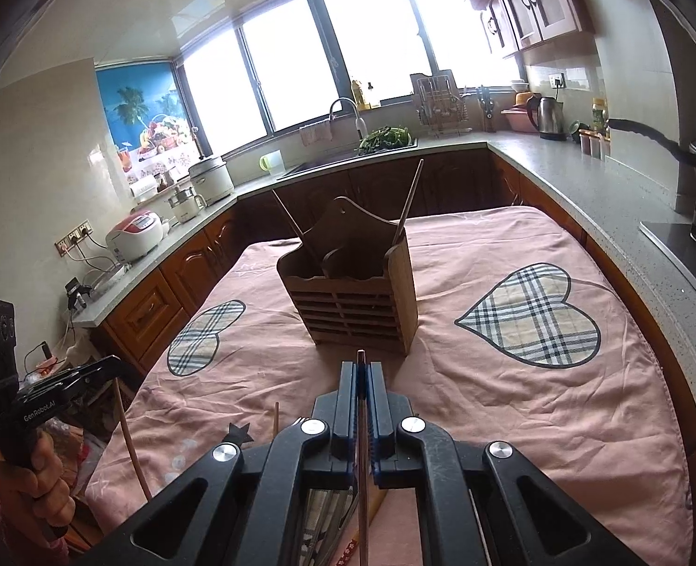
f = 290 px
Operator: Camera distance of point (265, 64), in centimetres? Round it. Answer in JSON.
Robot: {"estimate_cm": 173}
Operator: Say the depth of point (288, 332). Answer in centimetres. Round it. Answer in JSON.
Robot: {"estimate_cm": 45}
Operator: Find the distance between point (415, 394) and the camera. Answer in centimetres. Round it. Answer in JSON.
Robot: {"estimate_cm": 29}
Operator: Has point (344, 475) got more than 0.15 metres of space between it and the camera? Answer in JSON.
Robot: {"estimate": false}
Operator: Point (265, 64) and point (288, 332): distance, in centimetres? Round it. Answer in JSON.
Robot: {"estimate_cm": 230}
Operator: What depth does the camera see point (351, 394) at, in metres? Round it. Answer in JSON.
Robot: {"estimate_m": 0.10}
